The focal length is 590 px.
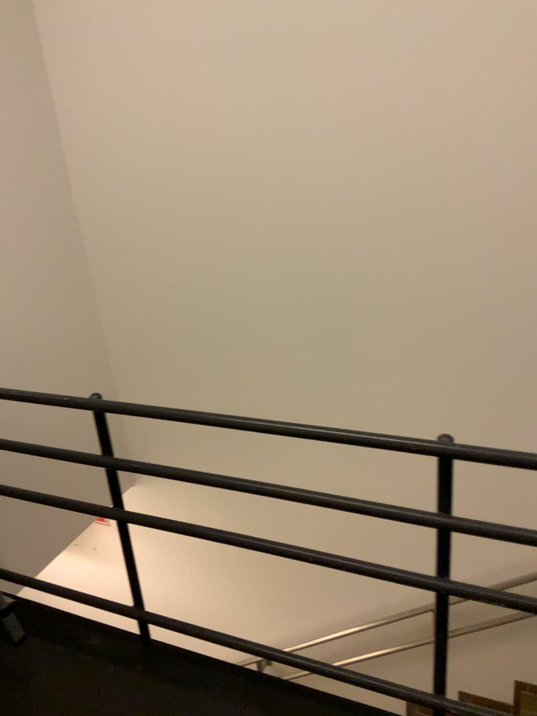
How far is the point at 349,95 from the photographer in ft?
7.29

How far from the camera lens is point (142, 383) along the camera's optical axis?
3191mm

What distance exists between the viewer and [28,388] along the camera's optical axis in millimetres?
2701

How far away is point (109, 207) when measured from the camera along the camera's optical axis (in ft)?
9.37

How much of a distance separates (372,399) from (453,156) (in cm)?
108

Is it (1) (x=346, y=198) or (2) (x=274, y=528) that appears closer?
(1) (x=346, y=198)

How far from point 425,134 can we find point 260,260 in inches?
34.1

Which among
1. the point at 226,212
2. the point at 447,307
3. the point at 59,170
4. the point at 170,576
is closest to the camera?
the point at 447,307

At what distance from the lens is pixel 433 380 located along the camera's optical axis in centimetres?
251

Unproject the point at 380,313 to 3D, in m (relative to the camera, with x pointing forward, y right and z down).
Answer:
(2.50, 0.48, -0.16)

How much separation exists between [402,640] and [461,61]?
108 inches

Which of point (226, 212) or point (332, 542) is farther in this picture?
point (332, 542)

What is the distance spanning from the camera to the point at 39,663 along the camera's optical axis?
6.18 feet

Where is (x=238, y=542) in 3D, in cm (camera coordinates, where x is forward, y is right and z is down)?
(150, -7, 49)

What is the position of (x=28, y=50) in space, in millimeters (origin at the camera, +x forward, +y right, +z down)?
(2574, -1041, -1305)

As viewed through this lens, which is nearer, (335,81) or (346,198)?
(335,81)

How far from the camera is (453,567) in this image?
2.76 m

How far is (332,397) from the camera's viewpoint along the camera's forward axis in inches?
108

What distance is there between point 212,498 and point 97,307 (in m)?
1.21

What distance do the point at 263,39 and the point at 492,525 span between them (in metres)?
1.93

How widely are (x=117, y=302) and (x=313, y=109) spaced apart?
55.1 inches

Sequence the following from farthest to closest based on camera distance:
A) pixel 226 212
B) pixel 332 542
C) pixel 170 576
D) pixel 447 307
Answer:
pixel 170 576
pixel 332 542
pixel 226 212
pixel 447 307

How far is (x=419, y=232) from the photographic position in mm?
2305
